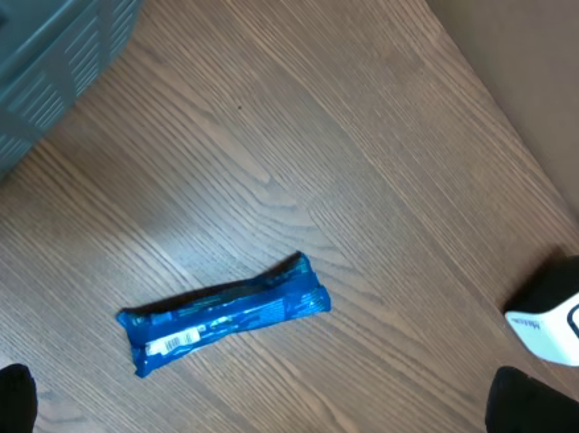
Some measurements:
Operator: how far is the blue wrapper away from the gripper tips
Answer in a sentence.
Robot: Measured at the fingertips, my distance to the blue wrapper is 301 mm.
